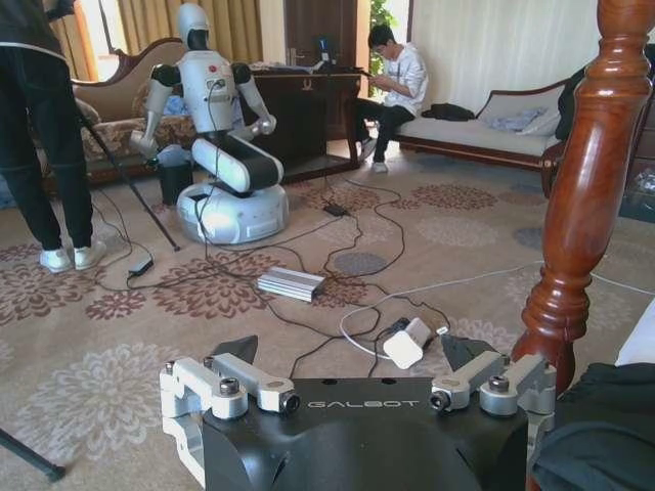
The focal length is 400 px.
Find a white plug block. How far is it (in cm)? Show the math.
Position in the image: (403, 347)
Edges: (400, 332), (421, 357)
Size in the image = √((421 − 400)² + (357 − 332)²) = 33 px
Actual size ≈ 9.7 cm
Depth = focal length × actual size / size in the image = 400 × 9.7 / 33 = 117.6 cm
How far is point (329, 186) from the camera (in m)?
3.06
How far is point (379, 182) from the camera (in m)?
3.16
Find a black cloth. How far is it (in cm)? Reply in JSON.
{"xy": [35, 79], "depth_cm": 144.8}
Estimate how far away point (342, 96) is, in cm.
330.1
